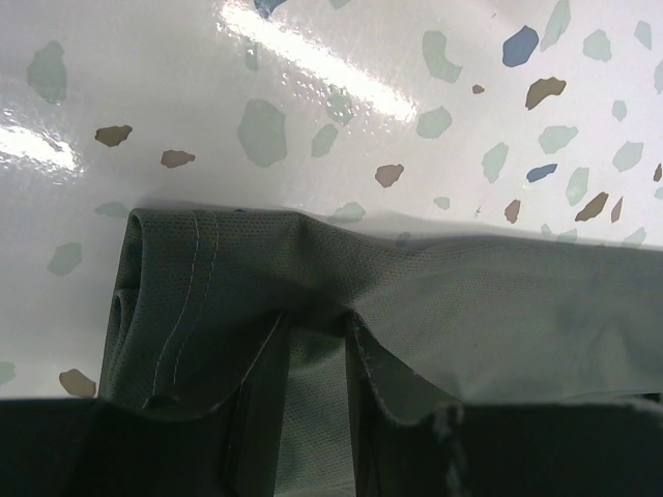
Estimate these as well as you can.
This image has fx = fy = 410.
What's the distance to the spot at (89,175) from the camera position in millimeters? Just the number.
107
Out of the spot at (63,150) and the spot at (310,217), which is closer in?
spot at (63,150)
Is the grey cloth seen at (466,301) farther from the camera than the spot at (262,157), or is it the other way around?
grey cloth seen at (466,301)
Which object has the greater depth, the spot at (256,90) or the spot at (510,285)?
spot at (510,285)
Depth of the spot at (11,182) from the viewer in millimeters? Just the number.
101
